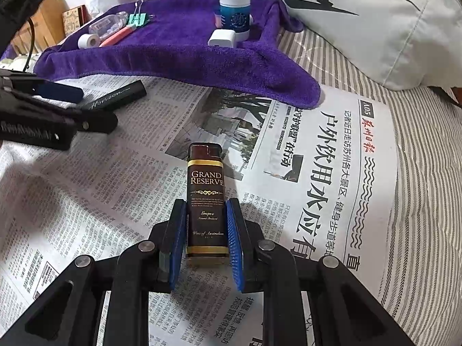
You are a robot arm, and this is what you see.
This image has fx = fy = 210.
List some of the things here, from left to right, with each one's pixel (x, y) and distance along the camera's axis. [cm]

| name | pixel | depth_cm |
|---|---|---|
| white tape roll | [86, 40] | 26.0 |
| clear plastic bottle | [104, 27] | 28.1 |

